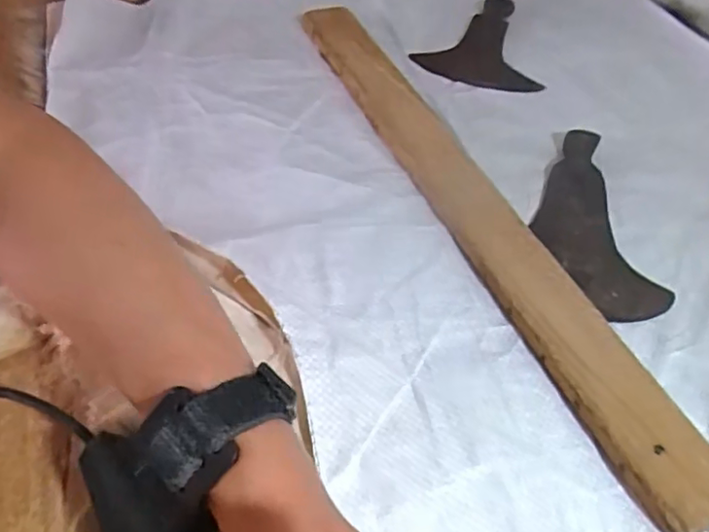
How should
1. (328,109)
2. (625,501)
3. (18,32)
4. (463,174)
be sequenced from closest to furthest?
(625,501) → (463,174) → (328,109) → (18,32)

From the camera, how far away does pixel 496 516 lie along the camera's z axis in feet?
0.90

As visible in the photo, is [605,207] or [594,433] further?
[605,207]

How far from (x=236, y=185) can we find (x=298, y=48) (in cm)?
17.7

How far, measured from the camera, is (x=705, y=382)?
32.6 cm

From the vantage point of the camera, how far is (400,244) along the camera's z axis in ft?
1.22

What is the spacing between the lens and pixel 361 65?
49.2cm

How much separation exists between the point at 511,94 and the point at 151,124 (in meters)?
0.29

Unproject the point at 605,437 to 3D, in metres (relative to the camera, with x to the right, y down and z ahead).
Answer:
(0.124, 0.084, 0.294)

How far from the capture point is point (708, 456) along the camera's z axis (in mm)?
281

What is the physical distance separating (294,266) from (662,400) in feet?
0.69

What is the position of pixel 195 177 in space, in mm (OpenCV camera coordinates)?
(-107, -60, 404)

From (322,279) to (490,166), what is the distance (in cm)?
16.4

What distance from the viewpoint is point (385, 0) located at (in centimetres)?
57.1

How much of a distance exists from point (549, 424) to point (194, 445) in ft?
0.59

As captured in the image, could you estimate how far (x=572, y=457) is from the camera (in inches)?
11.63

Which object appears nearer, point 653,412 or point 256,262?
point 653,412

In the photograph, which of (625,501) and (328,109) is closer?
(625,501)

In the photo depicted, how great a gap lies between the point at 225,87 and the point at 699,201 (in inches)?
14.41

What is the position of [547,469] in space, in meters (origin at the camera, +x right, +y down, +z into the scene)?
(0.094, 0.098, 0.292)

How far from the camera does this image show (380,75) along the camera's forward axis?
0.48 meters

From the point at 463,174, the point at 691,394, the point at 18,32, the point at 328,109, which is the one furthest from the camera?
the point at 18,32

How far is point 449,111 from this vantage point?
0.47 metres
